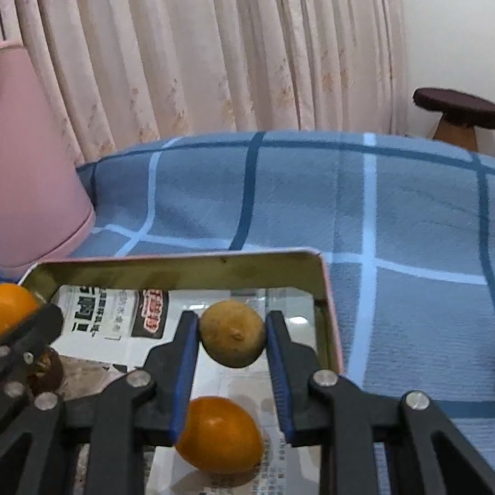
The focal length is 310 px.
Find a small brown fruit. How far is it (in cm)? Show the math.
Position in the image: (232, 334)
Edge pixels: (232, 299), (232, 368)
Span in the image = 368 - 299 = 69 px
Real span: about 2.6 cm
Depth = focal length * real span / span in the image = 310 * 2.6 / 69 = 11.7 cm
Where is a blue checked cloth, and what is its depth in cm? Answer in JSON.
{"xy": [389, 211], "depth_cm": 22.1}
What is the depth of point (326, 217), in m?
0.241
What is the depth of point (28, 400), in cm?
6.8
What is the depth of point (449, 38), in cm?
141.3
